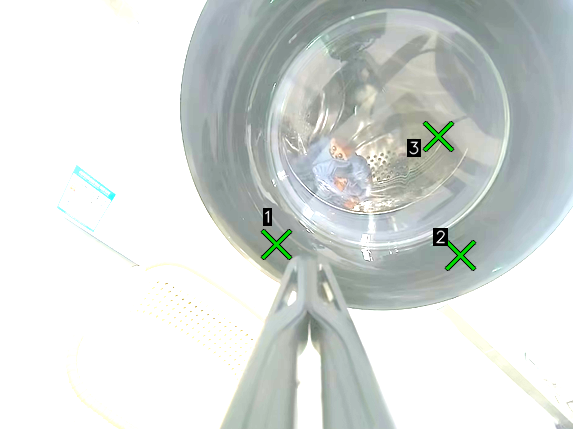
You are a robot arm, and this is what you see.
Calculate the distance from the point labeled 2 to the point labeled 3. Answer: about 16 cm
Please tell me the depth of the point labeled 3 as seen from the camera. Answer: about 36 cm
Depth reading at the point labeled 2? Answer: about 38 cm
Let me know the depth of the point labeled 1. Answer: about 41 cm
